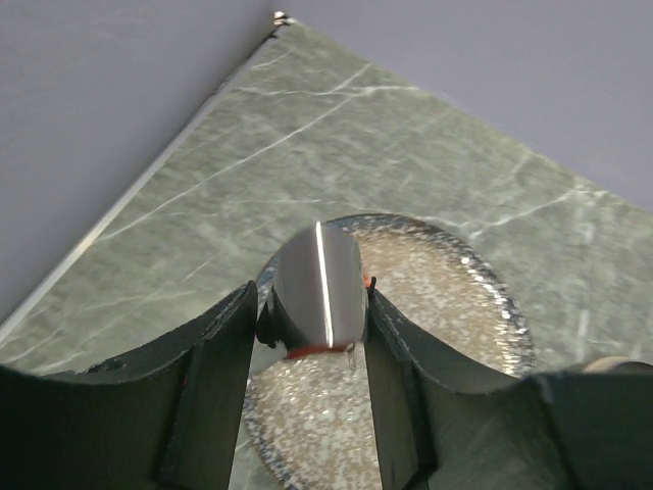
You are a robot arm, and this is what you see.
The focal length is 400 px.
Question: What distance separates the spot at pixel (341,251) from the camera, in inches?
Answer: 5.2 in

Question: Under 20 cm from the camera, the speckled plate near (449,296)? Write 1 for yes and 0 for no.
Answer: 0

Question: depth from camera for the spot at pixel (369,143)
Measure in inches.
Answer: 18.0 in

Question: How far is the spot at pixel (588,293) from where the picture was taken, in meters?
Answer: 0.428 m

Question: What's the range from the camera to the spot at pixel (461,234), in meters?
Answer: 0.432 m

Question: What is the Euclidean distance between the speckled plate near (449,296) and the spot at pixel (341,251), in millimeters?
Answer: 288 mm

